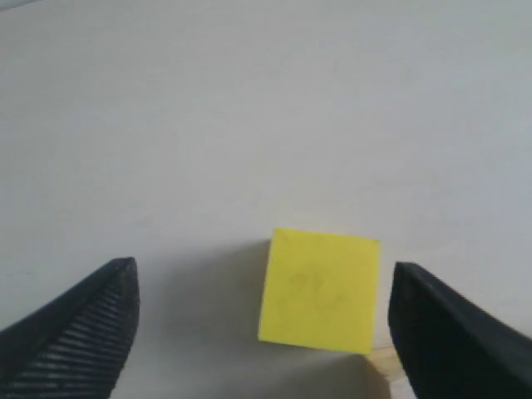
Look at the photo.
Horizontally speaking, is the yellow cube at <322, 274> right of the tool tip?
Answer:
yes
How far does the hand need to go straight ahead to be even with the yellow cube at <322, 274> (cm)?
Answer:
8.8
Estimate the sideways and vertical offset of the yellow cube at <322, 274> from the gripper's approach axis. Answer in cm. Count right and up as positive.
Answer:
3.0, -5.3
